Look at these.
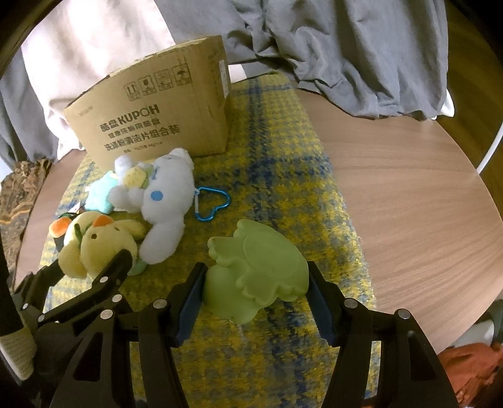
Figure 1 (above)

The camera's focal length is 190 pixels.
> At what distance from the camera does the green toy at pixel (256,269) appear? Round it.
4 inches
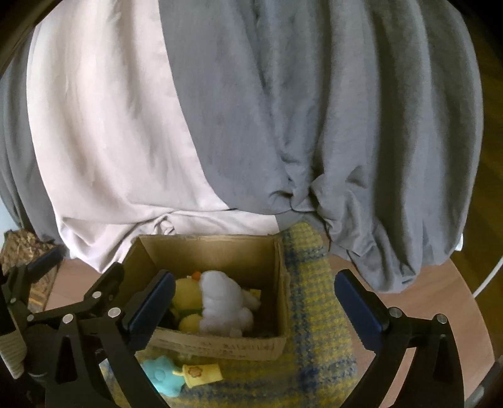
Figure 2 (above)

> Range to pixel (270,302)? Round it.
13 inches
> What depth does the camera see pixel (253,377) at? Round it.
9 inches
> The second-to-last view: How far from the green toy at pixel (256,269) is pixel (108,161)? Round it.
12 inches
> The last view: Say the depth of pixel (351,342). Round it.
10 inches
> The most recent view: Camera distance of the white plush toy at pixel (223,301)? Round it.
9 inches
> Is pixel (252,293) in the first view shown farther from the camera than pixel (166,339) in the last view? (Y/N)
N
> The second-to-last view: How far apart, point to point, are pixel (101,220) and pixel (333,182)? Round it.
10 inches
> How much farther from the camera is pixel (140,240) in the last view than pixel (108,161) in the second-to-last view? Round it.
2 inches
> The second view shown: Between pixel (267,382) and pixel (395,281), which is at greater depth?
pixel (395,281)
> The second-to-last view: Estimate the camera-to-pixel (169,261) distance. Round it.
7 inches
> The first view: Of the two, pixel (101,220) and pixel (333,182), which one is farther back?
pixel (333,182)
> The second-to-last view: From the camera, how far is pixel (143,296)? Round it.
6 inches
